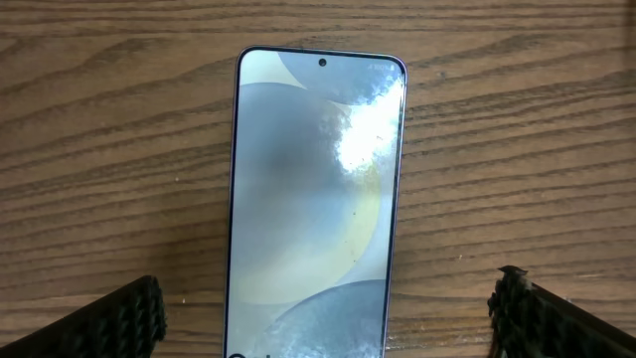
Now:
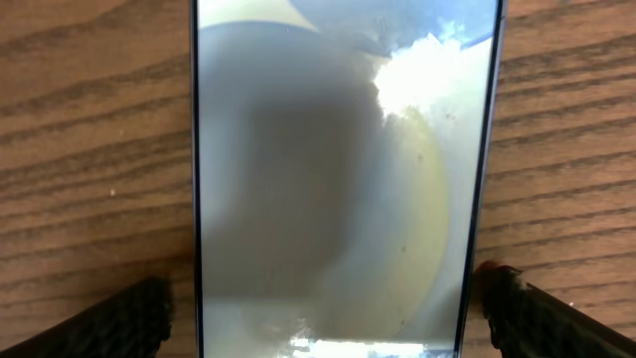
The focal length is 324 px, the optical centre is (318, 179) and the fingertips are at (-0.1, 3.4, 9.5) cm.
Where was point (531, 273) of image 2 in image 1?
[435, 236]
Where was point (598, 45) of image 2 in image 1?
[464, 100]
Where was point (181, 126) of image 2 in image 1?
[223, 140]
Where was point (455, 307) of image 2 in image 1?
[385, 254]
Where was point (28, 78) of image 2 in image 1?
[133, 109]
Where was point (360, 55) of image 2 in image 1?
[329, 102]
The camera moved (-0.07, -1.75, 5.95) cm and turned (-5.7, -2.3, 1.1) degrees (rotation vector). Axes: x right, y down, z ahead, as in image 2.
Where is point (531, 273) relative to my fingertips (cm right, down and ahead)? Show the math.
In image 1: (435, 236)
Lens distortion: small
Corrected for the turn = (435, 236) rotated by (5.7, 2.3, -1.1) degrees = (449, 201)
Parallax in x = 449 - 531 = -82 px
Pixels from centre = 449 - 318 = 131 px
Depth = (focal length × move right - pixels from centre × move ahead) / parallax = (324 × (-0.07) - 131 × 5.95) / (-82) = (-22.68 - 779.45) / (-82) = -802.13 / (-82) = 9.8 cm
Right of the camera = (x - centre x) × depth / focal length = (531 - 318) × 9.8 / 324 = 6.4 cm
Down from the camera = (y - centre y) × depth / focal length = (273 - 179) × 9.8 / 324 = 2.8 cm
From the fingertips = (right, down, depth) - fingertips = (6.4, 2.8, 9.8) - (-0.1, 3.4, 9.5) = (6.5, -0.6, 0.3) cm
Would closing now pinch that exact spot? no
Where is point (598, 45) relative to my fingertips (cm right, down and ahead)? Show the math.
In image 1: (464, 100)
Lens distortion: small
Corrected for the turn = (464, 100) rotated by (5.7, 2.3, -1.1) degrees = (483, 60)
Parallax in x = 483 - 598 = -115 px
Pixels from centre = 483 - 318 = 165 px
Depth = (focal length × move right - pixels from centre × move ahead) / parallax = (324 × (-0.07) - 165 × 5.95) / (-115) = (-22.68 - 981.75) / (-115) = -1004.43 / (-115) = 8.7 cm
Right of the camera = (x - centre x) × depth / focal length = (598 - 318) × 8.7 / 324 = 7.5 cm
Down from the camera = (y - centre y) × depth / focal length = (45 - 179) × 8.7 / 324 = -3.6 cm
From the fingertips = (right, down, depth) - fingertips = (7.5, -3.6, 8.7) - (-0.1, 3.4, 9.5) = (7.6, -7.0, -0.8) cm
Would closing now pinch that exact spot? no
